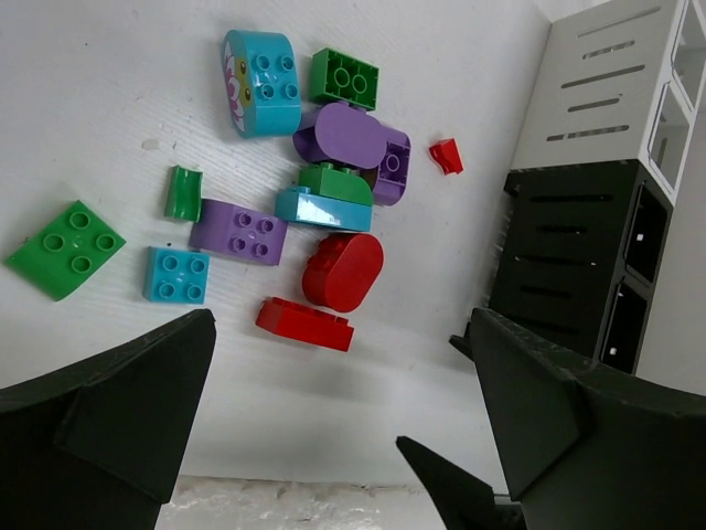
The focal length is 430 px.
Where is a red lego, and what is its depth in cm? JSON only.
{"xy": [288, 319], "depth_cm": 28.8}
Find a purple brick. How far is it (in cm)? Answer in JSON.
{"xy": [234, 231], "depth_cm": 27.0}
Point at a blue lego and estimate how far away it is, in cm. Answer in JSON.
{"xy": [258, 60], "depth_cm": 24.5}
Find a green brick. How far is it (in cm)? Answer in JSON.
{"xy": [62, 256], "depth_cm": 21.7}
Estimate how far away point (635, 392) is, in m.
0.074
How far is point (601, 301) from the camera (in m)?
0.360
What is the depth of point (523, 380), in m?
0.104
